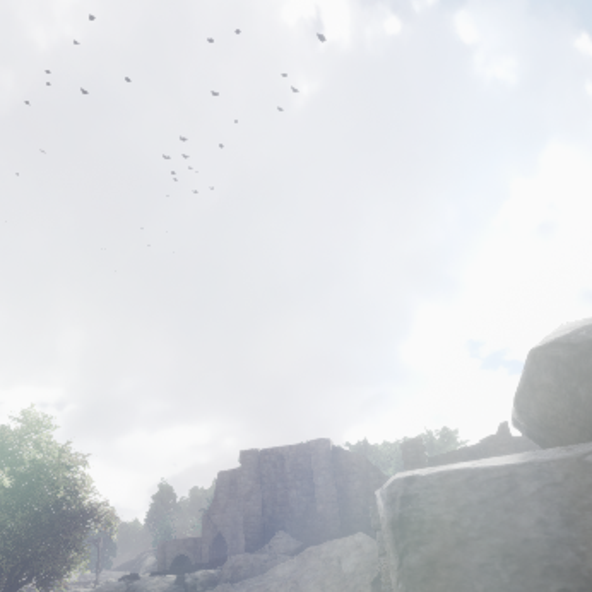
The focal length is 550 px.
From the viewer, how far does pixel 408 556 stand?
133 centimetres

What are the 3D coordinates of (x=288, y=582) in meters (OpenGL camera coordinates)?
(-0.47, -14.38, -25.83)

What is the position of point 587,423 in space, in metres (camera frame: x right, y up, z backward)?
(0.73, -0.34, -1.47)

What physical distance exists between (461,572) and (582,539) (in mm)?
267

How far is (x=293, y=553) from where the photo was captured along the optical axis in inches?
1121

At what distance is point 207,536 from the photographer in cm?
4879

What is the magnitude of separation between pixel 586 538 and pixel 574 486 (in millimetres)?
111

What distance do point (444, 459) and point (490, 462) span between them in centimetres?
3795

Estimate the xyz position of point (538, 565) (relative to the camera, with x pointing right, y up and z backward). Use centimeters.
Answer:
(53, -61, -124)

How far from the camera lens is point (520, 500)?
4.30 feet

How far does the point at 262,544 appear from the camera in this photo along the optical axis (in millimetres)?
31370

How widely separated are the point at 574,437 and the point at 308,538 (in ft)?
108

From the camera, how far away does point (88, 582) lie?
5368cm

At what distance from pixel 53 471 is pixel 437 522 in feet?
92.6

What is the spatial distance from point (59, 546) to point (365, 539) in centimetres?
1583

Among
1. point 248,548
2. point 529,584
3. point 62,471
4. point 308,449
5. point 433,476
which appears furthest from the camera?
point 308,449

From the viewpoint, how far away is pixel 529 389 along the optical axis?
5.40ft

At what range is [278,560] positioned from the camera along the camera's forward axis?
28316 mm

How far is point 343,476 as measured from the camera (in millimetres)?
32638

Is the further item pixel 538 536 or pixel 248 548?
pixel 248 548

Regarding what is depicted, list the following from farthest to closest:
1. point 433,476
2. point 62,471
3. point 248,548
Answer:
point 248,548 > point 62,471 > point 433,476

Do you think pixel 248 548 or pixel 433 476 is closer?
pixel 433 476
